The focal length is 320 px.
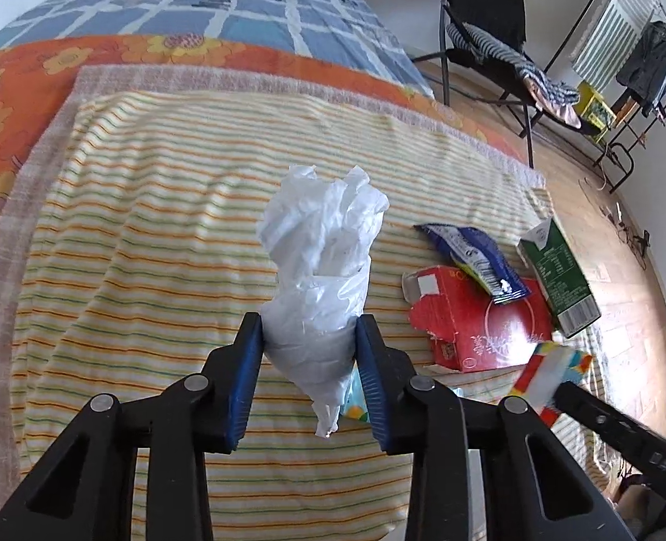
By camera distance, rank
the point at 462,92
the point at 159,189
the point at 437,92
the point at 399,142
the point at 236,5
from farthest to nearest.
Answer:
1. the point at 462,92
2. the point at 437,92
3. the point at 236,5
4. the point at 399,142
5. the point at 159,189

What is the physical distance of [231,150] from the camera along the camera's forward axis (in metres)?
0.221

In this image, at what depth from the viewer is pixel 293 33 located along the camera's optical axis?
459 millimetres

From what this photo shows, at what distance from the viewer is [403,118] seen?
0.333 metres

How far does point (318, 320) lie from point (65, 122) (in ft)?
0.888

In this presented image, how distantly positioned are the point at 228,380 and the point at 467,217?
28.1cm

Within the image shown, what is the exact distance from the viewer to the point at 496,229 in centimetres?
30.5

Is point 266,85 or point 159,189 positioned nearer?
point 159,189

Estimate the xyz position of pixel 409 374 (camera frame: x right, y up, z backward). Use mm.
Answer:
(23, -31, -88)

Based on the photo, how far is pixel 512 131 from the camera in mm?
1438

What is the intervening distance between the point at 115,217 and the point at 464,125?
1.661 feet

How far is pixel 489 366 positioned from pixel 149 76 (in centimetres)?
37.2

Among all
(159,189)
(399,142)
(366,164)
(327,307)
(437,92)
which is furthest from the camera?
(437,92)

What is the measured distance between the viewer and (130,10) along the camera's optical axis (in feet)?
1.205

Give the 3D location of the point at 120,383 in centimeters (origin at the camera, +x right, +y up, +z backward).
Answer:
(-10.5, -6.0, -12.8)

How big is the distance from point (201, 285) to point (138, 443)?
0.380 feet

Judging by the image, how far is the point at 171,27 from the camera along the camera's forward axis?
36.2 centimetres

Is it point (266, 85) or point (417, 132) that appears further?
point (417, 132)

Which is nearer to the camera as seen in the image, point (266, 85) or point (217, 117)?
point (217, 117)

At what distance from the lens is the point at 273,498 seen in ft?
0.432

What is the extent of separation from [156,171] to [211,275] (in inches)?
3.47

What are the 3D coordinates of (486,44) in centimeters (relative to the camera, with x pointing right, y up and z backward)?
(52.0, 70.9, -75.4)

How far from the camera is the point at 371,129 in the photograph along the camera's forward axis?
298 mm
